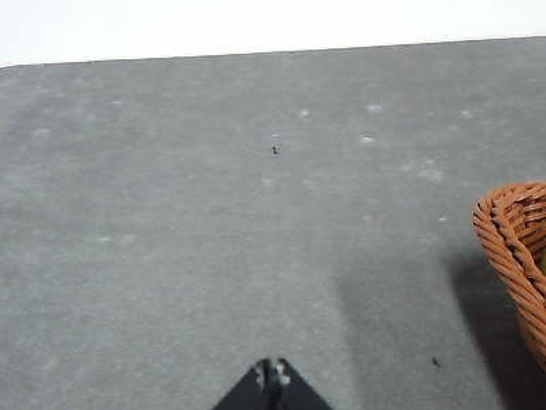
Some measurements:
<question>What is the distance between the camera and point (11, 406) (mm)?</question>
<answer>About 281mm.</answer>
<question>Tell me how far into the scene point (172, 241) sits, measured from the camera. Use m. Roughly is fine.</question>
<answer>Close to 0.40m.</answer>
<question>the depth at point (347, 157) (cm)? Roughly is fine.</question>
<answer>50cm or so.</answer>
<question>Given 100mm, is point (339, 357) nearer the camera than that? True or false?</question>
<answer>False</answer>
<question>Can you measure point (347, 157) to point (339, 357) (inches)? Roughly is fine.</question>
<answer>I get 9in.</answer>
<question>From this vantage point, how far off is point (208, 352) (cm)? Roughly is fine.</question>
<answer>It's 31cm away.</answer>
